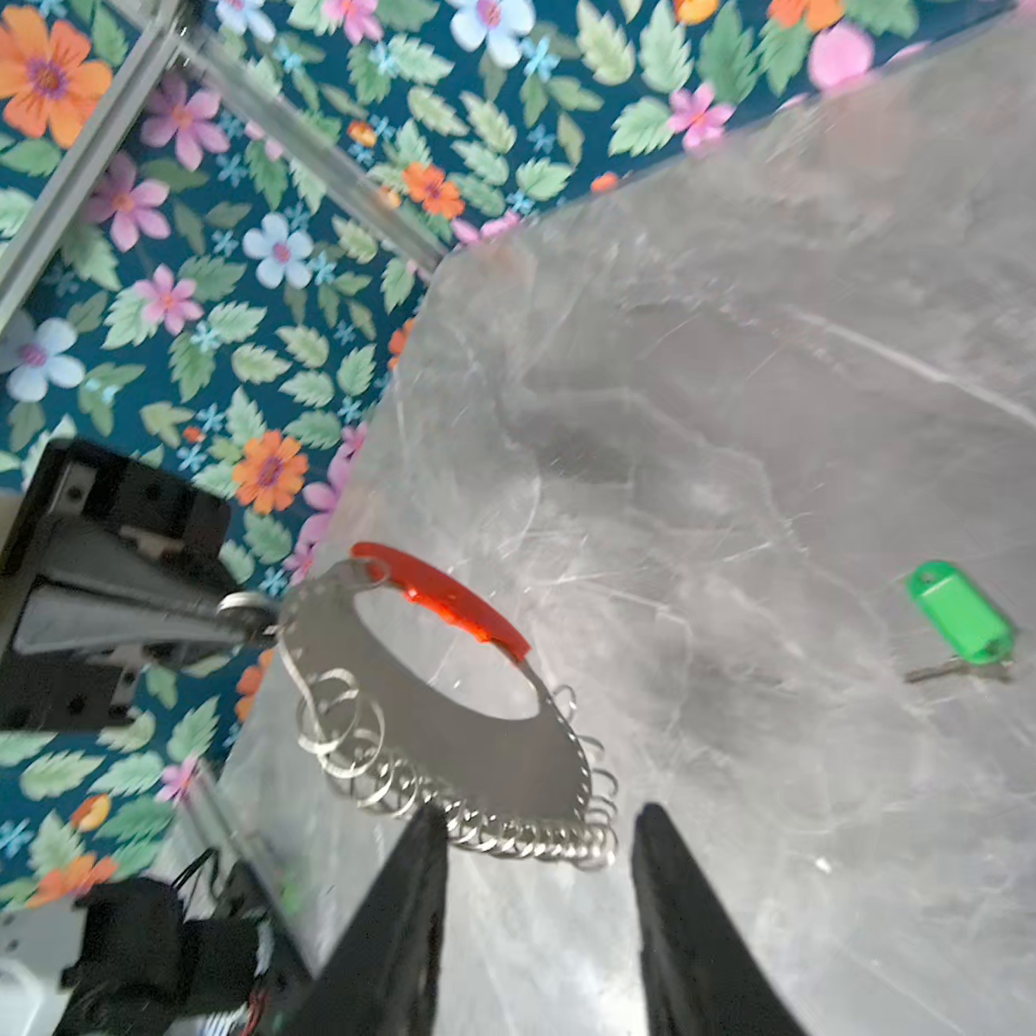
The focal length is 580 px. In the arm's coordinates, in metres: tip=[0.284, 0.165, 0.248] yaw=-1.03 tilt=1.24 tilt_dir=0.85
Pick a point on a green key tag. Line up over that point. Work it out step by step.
Green key tag: pixel (969, 620)
Spot straight below the gripper: (913, 914)
Gap right in the picture ≈ 0.061 m
Gap up in the picture ≈ 0.098 m
Picture right, in the arm's axes = (cos(yaw), sin(yaw)) = (cos(-1.03), sin(-1.03)) = (0.515, -0.857)
Picture up, in the arm's axes = (-sin(yaw), cos(yaw)) = (0.857, 0.515)
Move = gap right · picture right + gap up · picture up = 0.061 · (0.515, -0.857) + 0.098 · (0.857, 0.515) = (0.115, -0.002) m
Goal = tip + move = (0.284, 0.165) + (0.115, -0.002) = (0.399, 0.163) m
Distance to move = √(0.115² + (-0.002)²) = 0.115 m
Lined up to begin with (within 0.02 m)? 0.115 ≥ 0.02, so no
